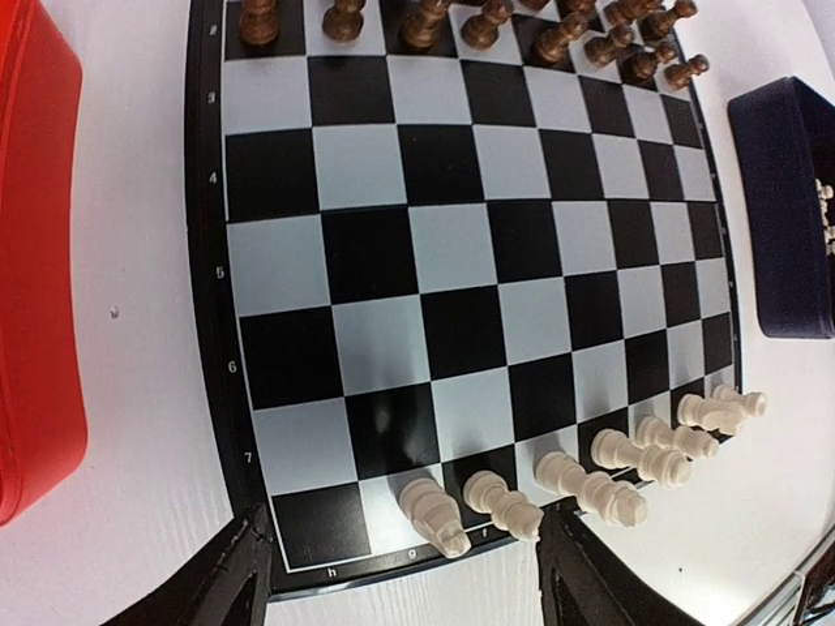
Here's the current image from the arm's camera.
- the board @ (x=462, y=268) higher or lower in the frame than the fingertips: higher
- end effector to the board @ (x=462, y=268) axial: 9 cm
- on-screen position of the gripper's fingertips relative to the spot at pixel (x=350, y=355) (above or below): below
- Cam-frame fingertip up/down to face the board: up
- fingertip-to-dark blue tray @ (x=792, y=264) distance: 29 cm
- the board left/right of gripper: right
